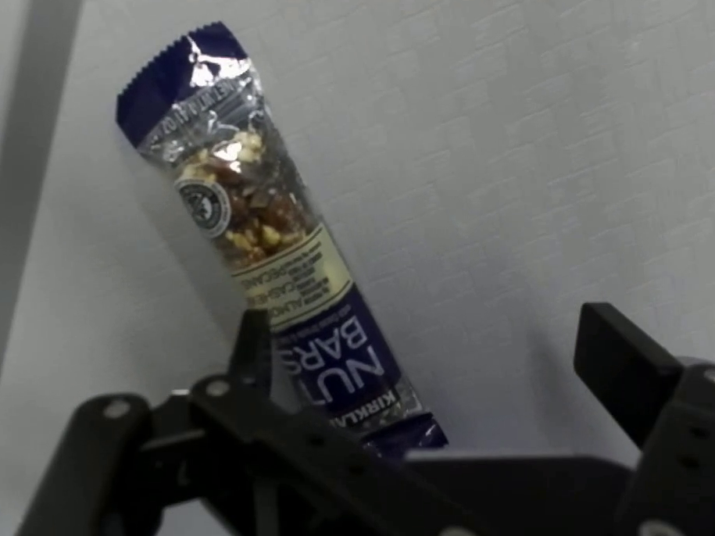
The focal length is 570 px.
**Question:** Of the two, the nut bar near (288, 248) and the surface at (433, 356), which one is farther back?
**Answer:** The surface at (433, 356)

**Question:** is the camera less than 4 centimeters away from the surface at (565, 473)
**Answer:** No

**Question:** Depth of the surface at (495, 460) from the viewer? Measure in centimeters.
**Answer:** 9.5 centimeters

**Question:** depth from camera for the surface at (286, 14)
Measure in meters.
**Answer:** 0.167 meters

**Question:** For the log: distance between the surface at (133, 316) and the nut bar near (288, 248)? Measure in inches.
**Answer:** 2.7 inches

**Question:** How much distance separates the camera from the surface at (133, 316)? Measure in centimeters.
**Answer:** 19.9 centimeters

